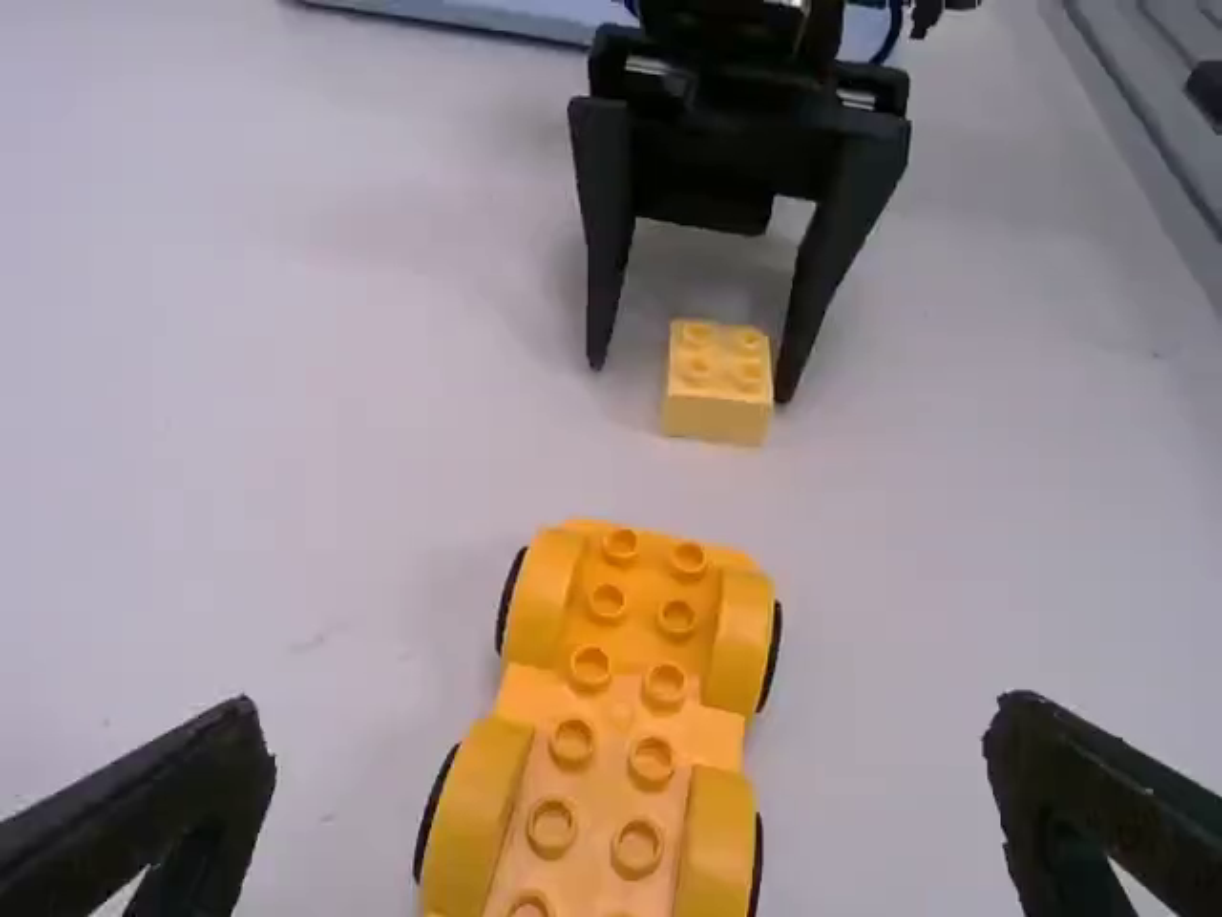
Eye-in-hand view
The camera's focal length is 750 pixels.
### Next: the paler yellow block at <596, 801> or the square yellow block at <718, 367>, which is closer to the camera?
paler yellow block

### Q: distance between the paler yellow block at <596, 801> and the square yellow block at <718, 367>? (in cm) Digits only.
13.4

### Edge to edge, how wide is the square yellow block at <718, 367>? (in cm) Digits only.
3.1

